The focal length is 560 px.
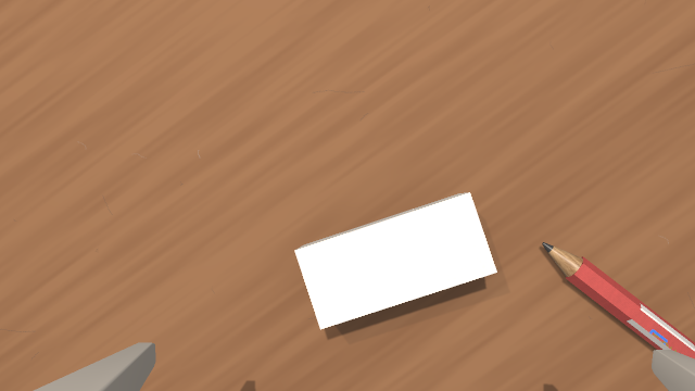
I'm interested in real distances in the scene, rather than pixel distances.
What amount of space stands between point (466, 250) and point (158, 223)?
0.407 feet

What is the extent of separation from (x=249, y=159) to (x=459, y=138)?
8.5 centimetres

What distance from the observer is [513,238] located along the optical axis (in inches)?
8.71

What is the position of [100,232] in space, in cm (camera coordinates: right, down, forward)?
(-10.2, 1.5, 23.0)

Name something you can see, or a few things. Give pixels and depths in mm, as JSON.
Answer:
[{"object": "block", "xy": [395, 260], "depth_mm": 197}, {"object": "pencil", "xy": [621, 303], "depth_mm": 209}]

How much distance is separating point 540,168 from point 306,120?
0.095 meters

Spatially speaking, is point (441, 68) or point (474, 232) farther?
point (441, 68)

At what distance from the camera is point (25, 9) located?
0.232 m

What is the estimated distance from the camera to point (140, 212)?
229 mm

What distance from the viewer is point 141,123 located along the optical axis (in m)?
0.229

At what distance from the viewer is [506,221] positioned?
0.222 m

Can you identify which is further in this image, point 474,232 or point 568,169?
point 568,169

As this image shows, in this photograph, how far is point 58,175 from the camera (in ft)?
0.758

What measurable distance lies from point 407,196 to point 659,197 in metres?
0.098

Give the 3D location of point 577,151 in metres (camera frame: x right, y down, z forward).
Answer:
(0.091, -0.017, 0.220)

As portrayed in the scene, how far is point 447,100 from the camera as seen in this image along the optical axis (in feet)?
0.732

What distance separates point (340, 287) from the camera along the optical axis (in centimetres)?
19.8
